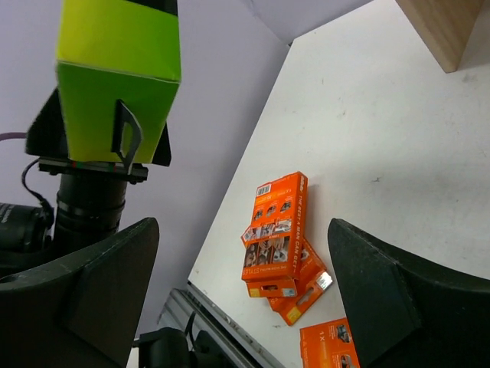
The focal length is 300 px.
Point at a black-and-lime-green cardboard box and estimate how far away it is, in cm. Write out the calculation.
Pixel: (118, 53)
Edge pixels: (58, 81), (179, 81)
Size in the image = 179 - 58 = 121 px
Actual size ≈ 5.5 cm
Depth = focal length * actual size / size in the image = 300 * 5.5 / 121 = 13.6 cm
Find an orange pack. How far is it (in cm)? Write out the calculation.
Pixel: (274, 244)
Edge pixels: (266, 296), (278, 179)
Size in the image = sqrt((278 - 266)^2 + (296 - 179)^2) = 118 px
Actual size ≈ 19.0 cm
Depth = focal length * actual size / size in the image = 300 * 19.0 / 118 = 48.3 cm
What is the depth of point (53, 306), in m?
0.070
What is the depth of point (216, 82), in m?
0.771
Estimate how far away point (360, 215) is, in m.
0.418
